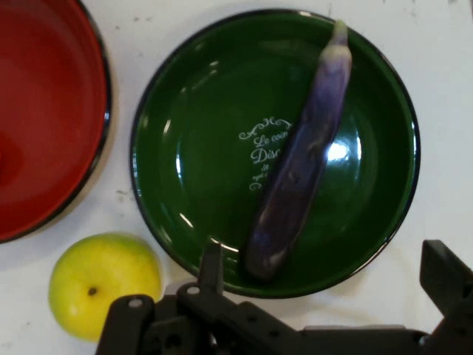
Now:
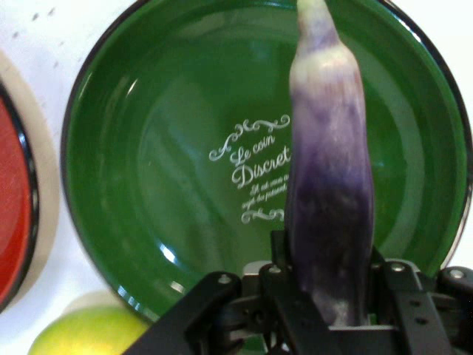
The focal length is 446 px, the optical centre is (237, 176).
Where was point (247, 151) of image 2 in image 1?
[267, 138]
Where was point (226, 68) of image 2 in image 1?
[266, 79]
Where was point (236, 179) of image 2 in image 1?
[253, 156]
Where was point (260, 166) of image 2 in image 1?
[273, 151]
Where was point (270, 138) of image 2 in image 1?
[285, 133]
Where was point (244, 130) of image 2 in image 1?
[270, 123]
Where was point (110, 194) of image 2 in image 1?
[161, 148]
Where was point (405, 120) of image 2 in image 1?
[378, 138]
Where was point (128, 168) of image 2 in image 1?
[179, 133]
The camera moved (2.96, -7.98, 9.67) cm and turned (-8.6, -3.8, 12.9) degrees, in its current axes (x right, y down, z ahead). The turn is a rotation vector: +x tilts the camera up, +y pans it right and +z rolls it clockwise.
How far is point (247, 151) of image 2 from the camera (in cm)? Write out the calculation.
In image 1: (267, 138)
Lens distortion: small
Without the rotation = (267, 138) rotated by (8.6, 3.8, -12.9) degrees = (281, 60)
Shift in y = 60 - 151 = -91 px
Pixels from centre = 60 - 176 = -116 px
Depth = (focal length * move down - pixels from centre * move ahead) / shift = (446 * (-7.98) - (-116) * 9.67) / (-91) = (-3559.08 - (-1121.72)) / (-91) = -2437.36 / (-91) = 26.8 cm
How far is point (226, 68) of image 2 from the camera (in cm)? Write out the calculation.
In image 1: (266, 79)
Lens distortion: small
Without the rotation = (266, 79) rotated by (8.6, 3.8, -12.9) degrees = (266, -2)
Shift in y = -2 - 68 = -70 px
Pixels from centre = -2 - 176 = -178 px
Depth = (focal length * move down - pixels from centre * move ahead) / shift = (446 * (-7.98) - (-178) * 9.67) / (-70) = (-3559.08 - (-1721.26)) / (-70) = -1837.82 / (-70) = 26.3 cm
